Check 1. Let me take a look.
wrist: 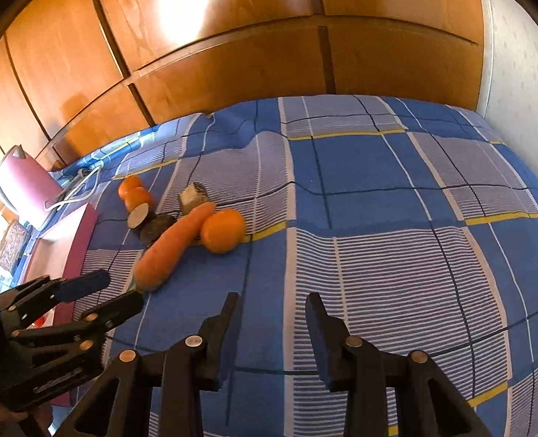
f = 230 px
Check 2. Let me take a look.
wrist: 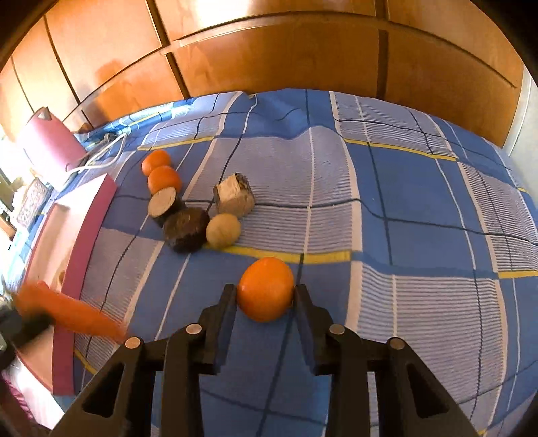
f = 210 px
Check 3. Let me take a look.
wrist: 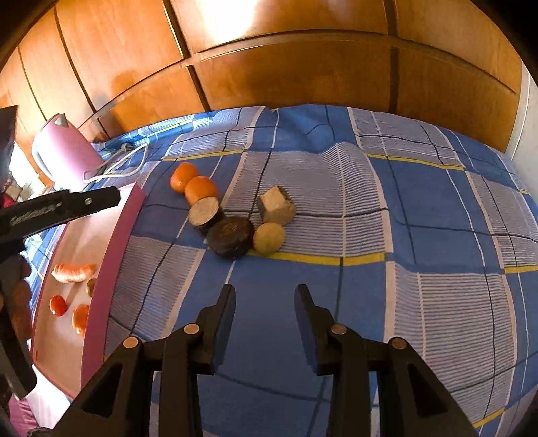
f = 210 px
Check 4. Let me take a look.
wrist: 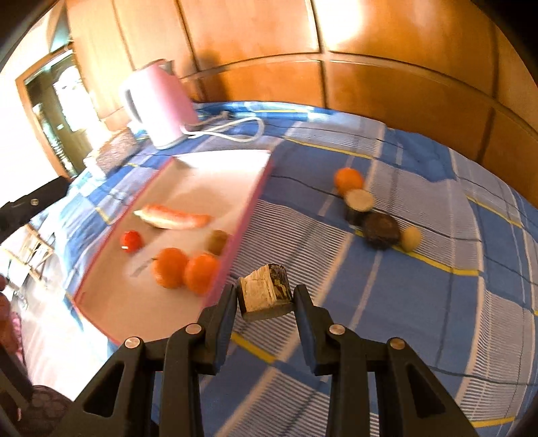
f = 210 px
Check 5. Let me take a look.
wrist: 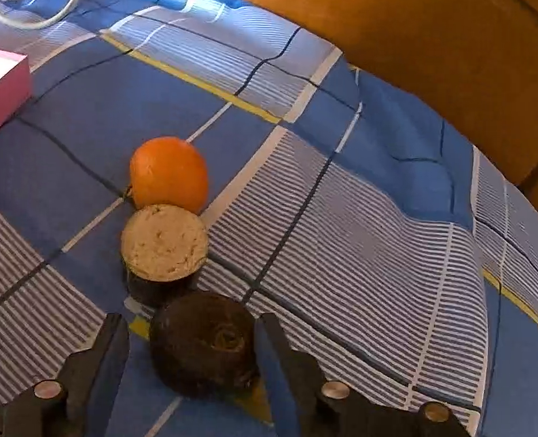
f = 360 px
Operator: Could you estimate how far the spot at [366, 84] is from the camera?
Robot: 0.300 m
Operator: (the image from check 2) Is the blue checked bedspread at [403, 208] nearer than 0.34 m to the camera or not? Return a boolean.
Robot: True
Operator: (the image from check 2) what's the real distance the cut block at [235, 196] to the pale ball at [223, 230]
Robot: 0.028 m
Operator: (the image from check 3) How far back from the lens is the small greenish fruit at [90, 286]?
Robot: 0.165 m
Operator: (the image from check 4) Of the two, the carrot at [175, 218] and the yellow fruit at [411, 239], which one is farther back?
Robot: The carrot
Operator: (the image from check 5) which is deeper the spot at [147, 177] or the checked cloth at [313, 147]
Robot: The checked cloth at [313, 147]
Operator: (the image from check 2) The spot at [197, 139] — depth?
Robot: 0.270 m
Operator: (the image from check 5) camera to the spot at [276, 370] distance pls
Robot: 0.093 m
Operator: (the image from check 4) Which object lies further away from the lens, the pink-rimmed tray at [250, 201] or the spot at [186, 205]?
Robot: The spot at [186, 205]
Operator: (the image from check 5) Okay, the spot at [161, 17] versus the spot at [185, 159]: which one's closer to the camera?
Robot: The spot at [185, 159]
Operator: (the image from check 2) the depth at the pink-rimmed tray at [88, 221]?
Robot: 0.187 m
